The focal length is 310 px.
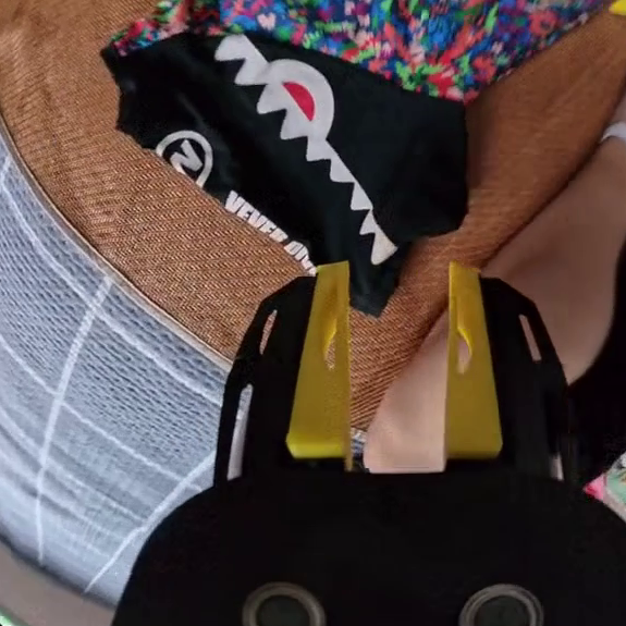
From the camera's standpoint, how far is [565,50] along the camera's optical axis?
254mm

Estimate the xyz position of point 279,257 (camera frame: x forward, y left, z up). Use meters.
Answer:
(0.423, 0.048, 0.075)

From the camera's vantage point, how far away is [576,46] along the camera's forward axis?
0.802 feet

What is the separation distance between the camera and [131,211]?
394 mm

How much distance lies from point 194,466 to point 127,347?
0.922ft

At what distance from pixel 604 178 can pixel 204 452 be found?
87.0cm

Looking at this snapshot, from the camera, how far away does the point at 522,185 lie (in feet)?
1.203

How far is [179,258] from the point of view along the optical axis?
42.4 centimetres

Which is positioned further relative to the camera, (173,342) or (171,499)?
(171,499)

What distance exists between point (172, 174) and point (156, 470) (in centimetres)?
59.3

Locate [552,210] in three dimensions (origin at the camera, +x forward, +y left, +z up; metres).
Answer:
(0.361, -0.371, 0.156)

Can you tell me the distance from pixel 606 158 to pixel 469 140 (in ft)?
0.877

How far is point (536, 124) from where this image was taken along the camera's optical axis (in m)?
0.321

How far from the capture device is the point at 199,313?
453 millimetres

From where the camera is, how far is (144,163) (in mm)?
370

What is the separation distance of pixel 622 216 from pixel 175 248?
0.689 m

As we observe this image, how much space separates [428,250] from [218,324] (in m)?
0.328

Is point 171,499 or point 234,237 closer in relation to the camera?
point 234,237

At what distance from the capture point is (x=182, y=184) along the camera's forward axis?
1.270ft

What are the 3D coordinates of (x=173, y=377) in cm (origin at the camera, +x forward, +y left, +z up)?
(49.7, 23.5, -10.9)

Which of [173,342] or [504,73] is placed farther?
[173,342]
